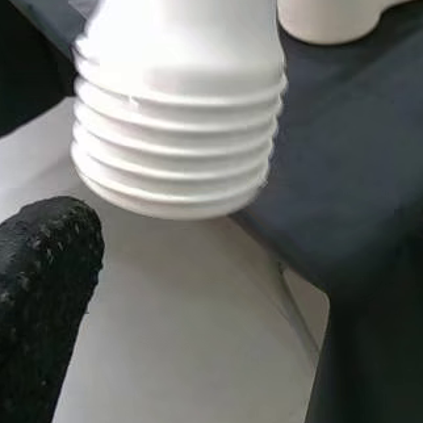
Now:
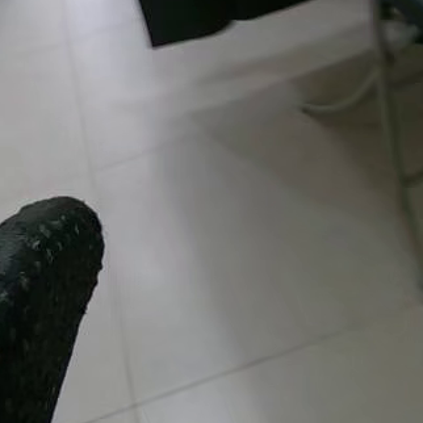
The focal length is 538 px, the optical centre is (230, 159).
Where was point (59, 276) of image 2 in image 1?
on the gripper
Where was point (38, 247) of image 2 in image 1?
on the gripper
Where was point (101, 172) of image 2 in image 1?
out of view
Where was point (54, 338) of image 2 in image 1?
on the gripper
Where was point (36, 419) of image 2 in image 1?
on the gripper
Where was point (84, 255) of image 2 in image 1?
on the gripper
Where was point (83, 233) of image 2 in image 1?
on the gripper
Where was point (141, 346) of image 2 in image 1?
out of view
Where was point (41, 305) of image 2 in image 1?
on the gripper
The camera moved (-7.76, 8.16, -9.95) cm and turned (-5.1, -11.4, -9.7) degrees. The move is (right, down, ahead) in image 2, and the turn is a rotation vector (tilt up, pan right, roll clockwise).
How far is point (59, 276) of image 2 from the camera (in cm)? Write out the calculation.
In image 1: it moves with the camera, so can't triangulate
Estimated depth ≈ 7.9 cm
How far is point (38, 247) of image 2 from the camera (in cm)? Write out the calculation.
In image 1: it moves with the camera, so can't triangulate
Estimated depth ≈ 7.6 cm
